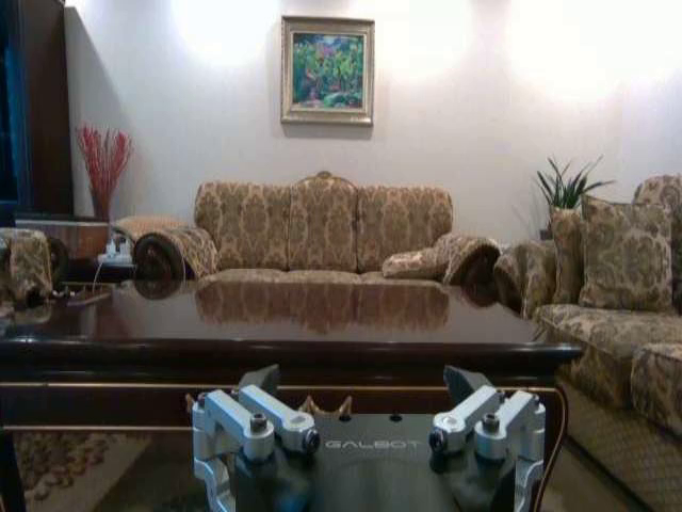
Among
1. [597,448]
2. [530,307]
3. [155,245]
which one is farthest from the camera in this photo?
[155,245]

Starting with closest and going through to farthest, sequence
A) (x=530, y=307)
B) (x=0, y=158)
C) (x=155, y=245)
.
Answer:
(x=530, y=307) → (x=155, y=245) → (x=0, y=158)

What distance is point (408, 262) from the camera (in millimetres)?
2308

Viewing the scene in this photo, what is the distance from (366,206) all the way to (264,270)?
877 millimetres

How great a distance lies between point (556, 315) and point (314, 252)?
166.6 centimetres

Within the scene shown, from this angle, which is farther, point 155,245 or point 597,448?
point 155,245

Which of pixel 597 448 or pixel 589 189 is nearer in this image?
pixel 597 448

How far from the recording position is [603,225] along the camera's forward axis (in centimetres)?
165.2

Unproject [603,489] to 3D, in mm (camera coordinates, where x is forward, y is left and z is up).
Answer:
(1311, -993, -658)

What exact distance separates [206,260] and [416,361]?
6.249 feet

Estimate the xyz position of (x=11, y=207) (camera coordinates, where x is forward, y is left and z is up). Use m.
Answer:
(2.598, 2.513, 0.294)

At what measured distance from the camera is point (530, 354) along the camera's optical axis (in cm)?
96.3

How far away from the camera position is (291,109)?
2994 mm

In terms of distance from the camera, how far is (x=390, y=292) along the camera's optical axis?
1612 millimetres

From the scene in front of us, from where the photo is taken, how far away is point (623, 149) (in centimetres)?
306.0

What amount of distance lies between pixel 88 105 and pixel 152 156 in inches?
24.37

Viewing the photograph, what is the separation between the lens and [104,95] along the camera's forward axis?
2953mm

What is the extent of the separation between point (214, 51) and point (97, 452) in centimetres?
247.2

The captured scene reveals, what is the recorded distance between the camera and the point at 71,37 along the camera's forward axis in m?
2.91

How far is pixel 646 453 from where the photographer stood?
118.1 cm

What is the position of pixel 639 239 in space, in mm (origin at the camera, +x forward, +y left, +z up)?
(1615, -1391, 71)

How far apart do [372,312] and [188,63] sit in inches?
103.90

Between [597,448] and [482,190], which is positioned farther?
[482,190]
